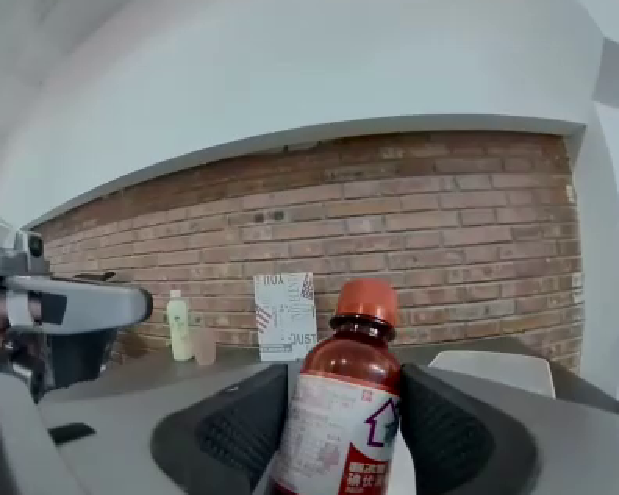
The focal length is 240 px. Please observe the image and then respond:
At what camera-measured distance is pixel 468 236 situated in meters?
0.63

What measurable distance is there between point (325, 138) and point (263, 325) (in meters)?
0.61

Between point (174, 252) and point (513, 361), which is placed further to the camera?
point (174, 252)

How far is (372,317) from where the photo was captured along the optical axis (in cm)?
9.2

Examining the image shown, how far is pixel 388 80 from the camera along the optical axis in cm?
58.9

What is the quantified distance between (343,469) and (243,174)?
910 millimetres

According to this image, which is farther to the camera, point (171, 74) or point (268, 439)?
point (171, 74)

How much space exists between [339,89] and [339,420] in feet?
2.55

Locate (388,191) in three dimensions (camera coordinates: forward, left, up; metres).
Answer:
(0.711, -0.249, 0.182)

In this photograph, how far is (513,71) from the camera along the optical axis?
0.47 metres

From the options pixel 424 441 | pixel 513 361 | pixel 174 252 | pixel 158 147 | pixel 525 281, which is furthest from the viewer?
pixel 174 252

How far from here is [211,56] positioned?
795 mm

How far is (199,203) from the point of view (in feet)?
3.00

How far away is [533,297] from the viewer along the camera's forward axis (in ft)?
1.81

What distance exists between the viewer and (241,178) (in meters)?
0.86

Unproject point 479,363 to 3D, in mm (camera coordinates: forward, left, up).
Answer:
(326, -295, -209)

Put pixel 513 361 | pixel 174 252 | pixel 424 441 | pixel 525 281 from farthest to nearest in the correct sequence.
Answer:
pixel 174 252 > pixel 525 281 > pixel 513 361 > pixel 424 441

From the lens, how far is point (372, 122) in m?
0.62

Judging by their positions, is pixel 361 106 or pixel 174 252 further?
pixel 174 252

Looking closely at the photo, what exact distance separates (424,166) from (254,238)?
62.9 cm

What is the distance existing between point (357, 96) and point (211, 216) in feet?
2.18

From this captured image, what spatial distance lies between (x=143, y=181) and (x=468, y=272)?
1389 millimetres

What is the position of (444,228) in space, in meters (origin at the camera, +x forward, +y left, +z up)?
(0.655, -0.418, 0.060)
